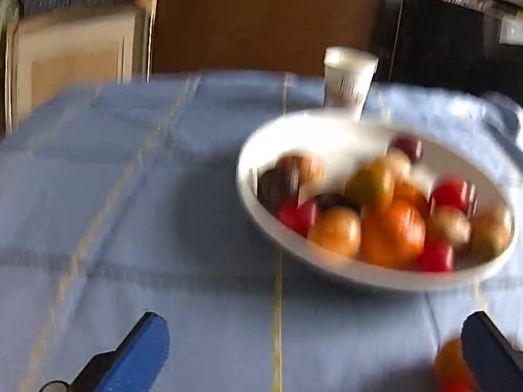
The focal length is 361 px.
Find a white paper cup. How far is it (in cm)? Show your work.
Pixel: (349, 77)
Edge pixels: (323, 73), (369, 89)
Span in the image = sqrt((369 - 323)**2 + (89 - 73)**2) = 49 px
Actual span ~ 6.5 cm
Depth = focal length * actual span / span in the image = 361 * 6.5 / 49 = 47.9 cm
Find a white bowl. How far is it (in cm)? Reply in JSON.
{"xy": [261, 215], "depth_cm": 25.7}
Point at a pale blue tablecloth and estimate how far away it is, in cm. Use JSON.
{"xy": [180, 241], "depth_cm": 27.1}
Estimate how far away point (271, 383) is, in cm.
19.2
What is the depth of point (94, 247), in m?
0.250
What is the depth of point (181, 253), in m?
0.261
